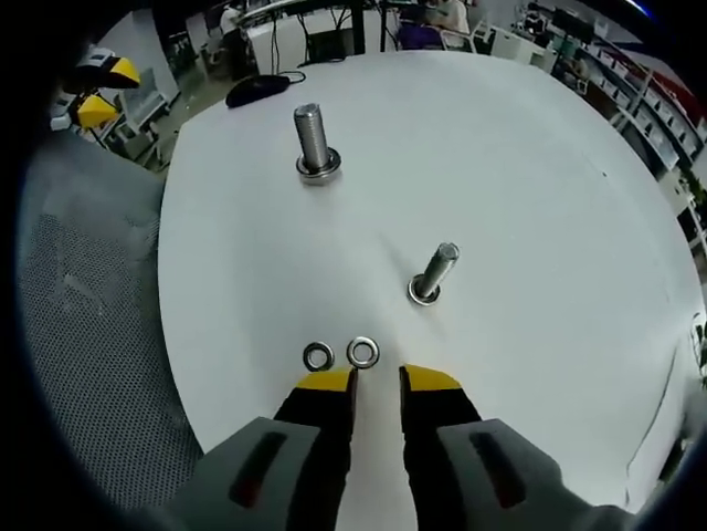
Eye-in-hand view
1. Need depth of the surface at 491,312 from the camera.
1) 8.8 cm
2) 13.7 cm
2) 13.7 cm
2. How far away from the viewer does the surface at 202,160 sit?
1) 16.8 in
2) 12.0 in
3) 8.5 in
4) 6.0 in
3) 8.5 in
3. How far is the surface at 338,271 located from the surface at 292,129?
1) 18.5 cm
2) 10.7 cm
1) 18.5 cm
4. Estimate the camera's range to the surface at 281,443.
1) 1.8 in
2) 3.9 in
1) 1.8 in
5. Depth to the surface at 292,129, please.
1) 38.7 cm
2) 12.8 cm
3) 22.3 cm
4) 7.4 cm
3) 22.3 cm
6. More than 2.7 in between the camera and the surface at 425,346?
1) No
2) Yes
2) Yes
